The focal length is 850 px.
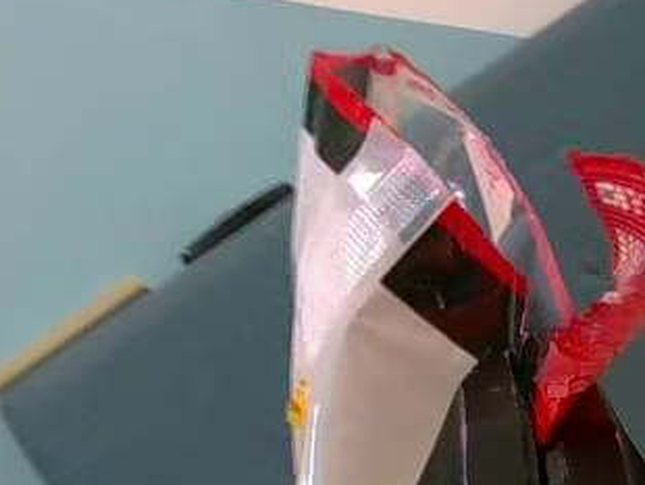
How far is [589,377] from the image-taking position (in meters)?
0.087

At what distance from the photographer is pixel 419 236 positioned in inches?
4.43

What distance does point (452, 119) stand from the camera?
136 millimetres

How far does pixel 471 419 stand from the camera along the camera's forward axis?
83mm

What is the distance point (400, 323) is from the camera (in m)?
0.113

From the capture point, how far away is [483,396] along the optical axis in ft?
0.285

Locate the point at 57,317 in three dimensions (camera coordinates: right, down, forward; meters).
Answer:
(-0.204, 0.059, 0.700)

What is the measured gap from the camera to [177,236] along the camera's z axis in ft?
2.466

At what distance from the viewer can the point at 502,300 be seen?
0.108 meters

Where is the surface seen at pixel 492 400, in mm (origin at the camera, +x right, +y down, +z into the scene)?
(18, 16, 86)

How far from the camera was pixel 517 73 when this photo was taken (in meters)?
0.772

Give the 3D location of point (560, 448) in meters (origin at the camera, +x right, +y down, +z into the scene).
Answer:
(0.023, 0.020, 0.078)
